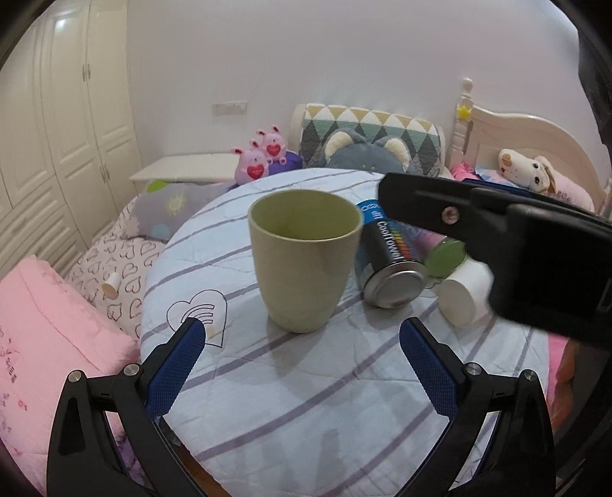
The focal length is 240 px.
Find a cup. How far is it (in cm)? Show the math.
Position in the image: (305, 233)
Opposite edges: (301, 189), (319, 328)
Apparent size = √((319 - 301)² + (328 - 189)²) = 140 px
Physical size ≈ 11.4 cm
Distance from the camera = focal length × physical size / apparent size = 240 × 11.4 / 140 = 19.5 cm
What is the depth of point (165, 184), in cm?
105.7
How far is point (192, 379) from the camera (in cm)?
15.2
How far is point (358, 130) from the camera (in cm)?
92.2
